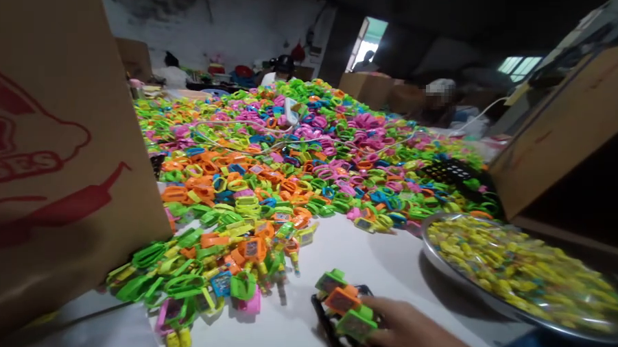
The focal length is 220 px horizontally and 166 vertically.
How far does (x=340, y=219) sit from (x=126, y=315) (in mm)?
539

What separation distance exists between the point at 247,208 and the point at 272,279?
0.749 feet

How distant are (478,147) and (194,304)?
5.097 ft

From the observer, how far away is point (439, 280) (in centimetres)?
48.8

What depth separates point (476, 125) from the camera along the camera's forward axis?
3.234 metres

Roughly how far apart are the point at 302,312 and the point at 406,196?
1.874ft

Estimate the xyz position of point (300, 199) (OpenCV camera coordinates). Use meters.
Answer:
(-0.031, 0.110, 0.670)

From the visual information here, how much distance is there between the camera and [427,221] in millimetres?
595

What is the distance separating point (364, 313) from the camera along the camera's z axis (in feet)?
0.851

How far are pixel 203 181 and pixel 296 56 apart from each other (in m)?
7.172

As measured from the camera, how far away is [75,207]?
0.228 metres

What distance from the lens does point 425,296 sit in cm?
44.1

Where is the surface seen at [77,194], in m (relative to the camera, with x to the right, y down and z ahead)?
(-0.285, 0.033, 0.226)

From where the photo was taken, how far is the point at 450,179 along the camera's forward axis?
3.027 feet

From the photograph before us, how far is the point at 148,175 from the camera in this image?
0.978ft

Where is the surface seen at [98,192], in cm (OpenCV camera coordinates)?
(-27.6, 3.1, 24.5)

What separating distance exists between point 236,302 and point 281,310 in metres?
0.079

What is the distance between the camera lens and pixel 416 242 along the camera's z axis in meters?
0.607
